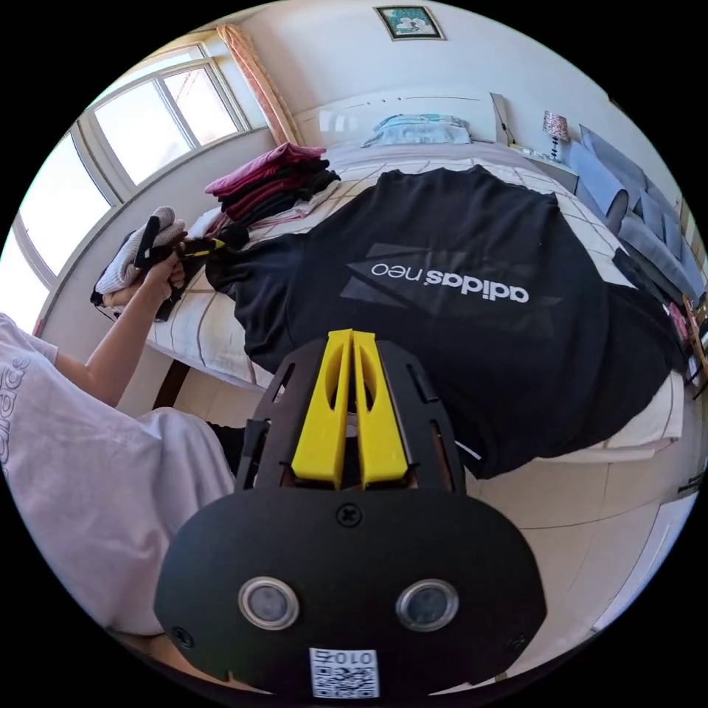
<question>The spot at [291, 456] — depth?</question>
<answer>6.2 cm</answer>
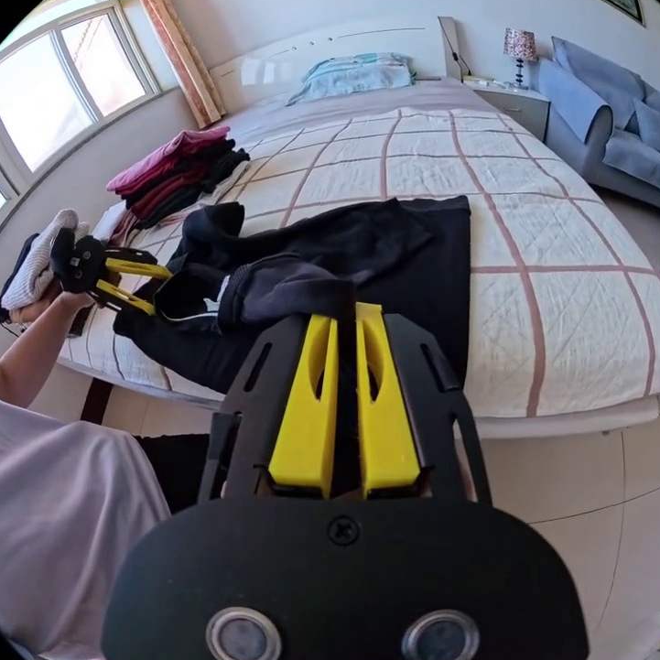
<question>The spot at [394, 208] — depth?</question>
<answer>34.5 cm</answer>
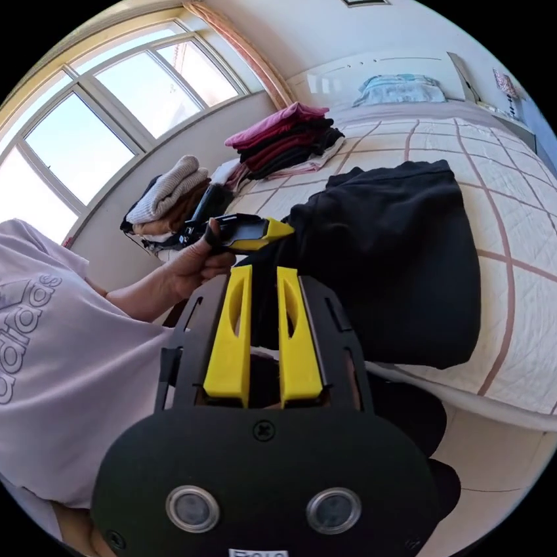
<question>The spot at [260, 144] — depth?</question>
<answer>53.0 cm</answer>
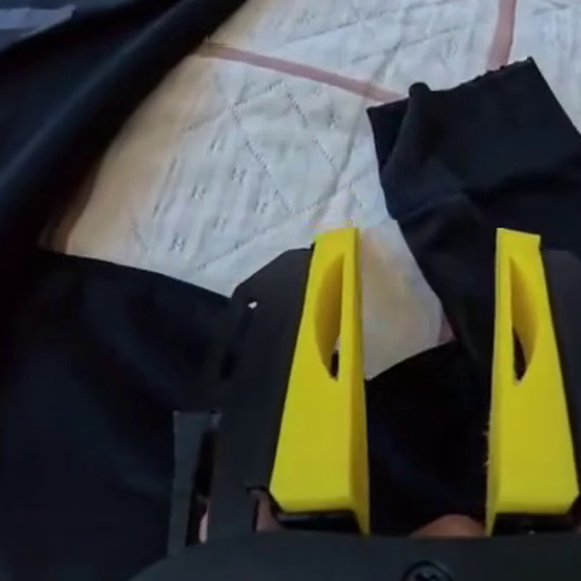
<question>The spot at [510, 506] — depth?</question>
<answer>5.2 cm</answer>
